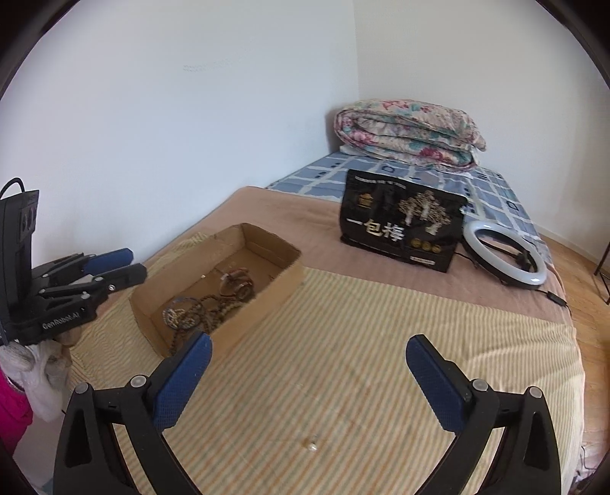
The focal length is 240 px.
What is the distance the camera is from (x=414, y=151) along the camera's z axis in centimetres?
93.2

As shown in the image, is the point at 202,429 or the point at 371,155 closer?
the point at 202,429

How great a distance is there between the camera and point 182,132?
0.461 metres

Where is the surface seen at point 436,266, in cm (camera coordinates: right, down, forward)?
(24.6, 0.4, 39.4)

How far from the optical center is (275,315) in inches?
13.70

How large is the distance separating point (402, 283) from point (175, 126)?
617 mm

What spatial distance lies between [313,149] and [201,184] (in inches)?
24.73

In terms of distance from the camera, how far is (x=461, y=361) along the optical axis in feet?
0.829

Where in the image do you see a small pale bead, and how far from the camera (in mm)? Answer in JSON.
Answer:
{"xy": [313, 446], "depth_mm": 199}

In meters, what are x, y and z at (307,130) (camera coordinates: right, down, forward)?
(0.007, -0.600, 0.922)

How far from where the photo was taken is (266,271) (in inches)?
16.39

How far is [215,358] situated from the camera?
0.934 feet

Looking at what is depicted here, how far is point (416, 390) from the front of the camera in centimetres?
23.6

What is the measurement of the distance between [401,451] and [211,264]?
426 mm

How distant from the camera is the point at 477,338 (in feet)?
0.896

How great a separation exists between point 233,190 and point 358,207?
0.438 metres

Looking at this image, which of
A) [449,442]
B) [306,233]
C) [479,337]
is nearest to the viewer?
[449,442]

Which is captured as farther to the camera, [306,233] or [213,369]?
[306,233]

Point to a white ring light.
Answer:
[503,255]
